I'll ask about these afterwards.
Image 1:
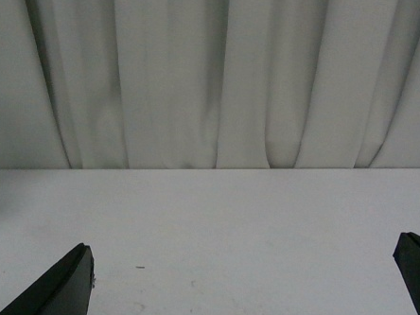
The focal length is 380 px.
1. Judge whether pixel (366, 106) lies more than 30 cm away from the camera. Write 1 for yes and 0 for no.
1
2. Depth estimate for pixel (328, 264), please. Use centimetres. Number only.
44.0
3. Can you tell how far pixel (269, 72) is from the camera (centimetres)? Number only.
51.9
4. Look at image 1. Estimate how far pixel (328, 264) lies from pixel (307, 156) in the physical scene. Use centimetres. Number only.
20.3
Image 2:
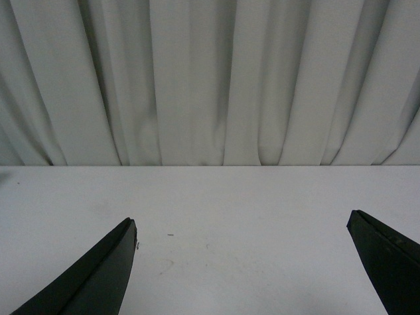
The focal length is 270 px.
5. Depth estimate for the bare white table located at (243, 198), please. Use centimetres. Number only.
51.5
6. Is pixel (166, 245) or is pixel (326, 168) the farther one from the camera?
pixel (326, 168)
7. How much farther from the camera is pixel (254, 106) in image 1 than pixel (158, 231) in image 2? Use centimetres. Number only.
10.2
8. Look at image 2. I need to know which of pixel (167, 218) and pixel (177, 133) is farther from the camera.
pixel (177, 133)
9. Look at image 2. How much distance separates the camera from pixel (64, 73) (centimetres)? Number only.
47.2
